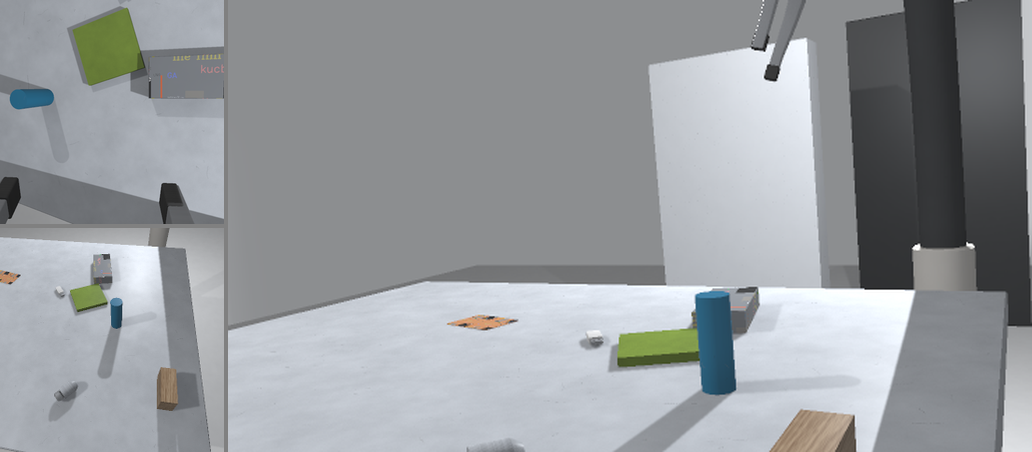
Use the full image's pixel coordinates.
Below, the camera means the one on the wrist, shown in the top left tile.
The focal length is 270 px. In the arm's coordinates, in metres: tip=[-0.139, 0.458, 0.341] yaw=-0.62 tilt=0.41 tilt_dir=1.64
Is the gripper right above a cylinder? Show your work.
Cylinder: at (30, 98)
Where the gripper would land: (154, 122)
Error right in the picture ≈ -0.166 m
Error up in the picture ≈ 0.031 m
Picture right, in the arm's axes = (cos(yaw), sin(yaw)) = (cos(-0.62), sin(-0.62)) = (0.814, -0.581)
Picture up, in the arm's axes = (-sin(yaw), cos(yaw)) = (0.581, 0.814)
Move = error right · picture right + error up · picture up = -0.166 · (0.814, -0.581) + 0.031 · (0.581, 0.814) = (-0.117, 0.122) m
New position = tip + move = (-0.139, 0.458) + (-0.117, 0.122) = (-0.256, 0.580) m
Length of the move = √((-0.117)² + 0.122²) = 0.169 m
Lined up (within 0.02 m)? 0.169 ≥ 0.02, so no
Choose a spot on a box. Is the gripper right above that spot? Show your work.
Box: at (202, 76)
Where the gripper would land: (154, 122)
Error right in the picture ≈ 0.062 m
Error up in the picture ≈ 0.068 m
Picture right, in the arm's axes = (cos(yaw), sin(yaw)) = (cos(-0.62), sin(-0.62)) = (0.814, -0.581)
Picture up, in the arm's axes = (-sin(yaw), cos(yaw)) = (0.581, 0.814)
Move = error right · picture right + error up · picture up = 0.062 · (0.814, -0.581) + 0.068 · (0.581, 0.814) = (0.090, 0.019) m
New position = tip + move = (-0.139, 0.458) + (0.090, 0.019) = (-0.049, 0.477) m
Length of the move = √(0.090² + 0.019²) = 0.092 m
Lined up (within 0.02 m)? 0.092 ≥ 0.02, so no
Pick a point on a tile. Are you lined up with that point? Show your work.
Tile: at (108, 47)
Where the gripper would land: (154, 122)
Error right in the picture ≈ -0.071 m
Error up in the picture ≈ 0.108 m
Picture right, in the arm's axes = (cos(yaw), sin(yaw)) = (cos(-0.62), sin(-0.62)) = (0.814, -0.581)
Picture up, in the arm's axes = (-sin(yaw), cos(yaw)) = (0.581, 0.814)
Move = error right · picture right + error up · picture up = -0.071 · (0.814, -0.581) + 0.108 · (0.581, 0.814) = (0.005, 0.129) m
New position = tip + move = (-0.139, 0.458) + (0.005, 0.129) = (-0.134, 0.587) m
Length of the move = √(0.005² + 0.129²) = 0.129 m
Lined up (within 0.02 m)? 0.129 ≥ 0.02, so no
